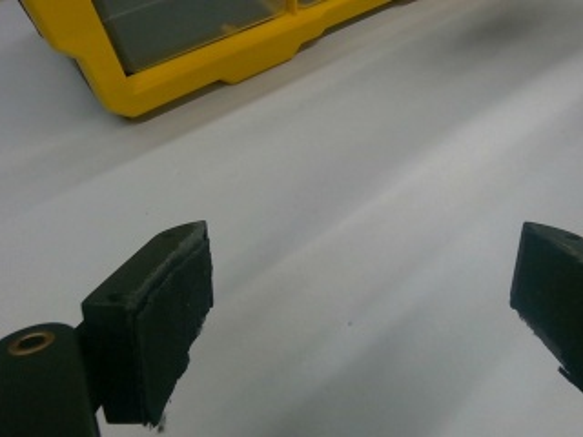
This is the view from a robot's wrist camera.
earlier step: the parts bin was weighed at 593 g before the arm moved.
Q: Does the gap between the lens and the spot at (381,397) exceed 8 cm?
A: Yes.
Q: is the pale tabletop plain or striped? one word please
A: plain
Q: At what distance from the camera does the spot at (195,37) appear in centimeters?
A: 25.4 cm.
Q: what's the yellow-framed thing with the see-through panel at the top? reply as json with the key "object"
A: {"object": "storage case"}
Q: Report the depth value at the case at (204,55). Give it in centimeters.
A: 25.5 cm.
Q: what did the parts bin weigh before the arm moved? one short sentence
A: it weighed 593 g.
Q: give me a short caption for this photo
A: open gripper over a pale tabletop
